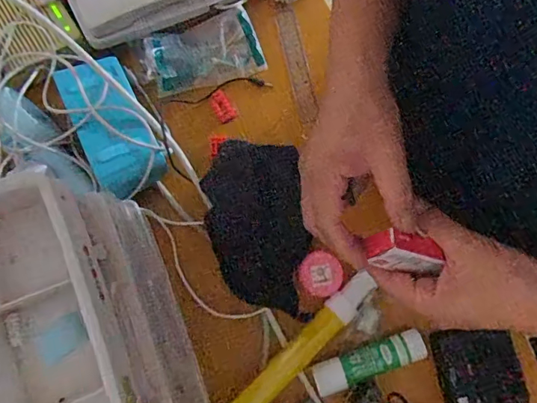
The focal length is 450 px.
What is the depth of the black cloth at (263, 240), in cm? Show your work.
Endpoints: (245, 141), (273, 310)
Actual size ≈ 17.7 cm
Apparent size = √((273 - 245)² + (310 - 141)²) = 171 px
Depth = focal length · actual size / apparent size = 450 · 17.7 / 171 = 46.6 cm
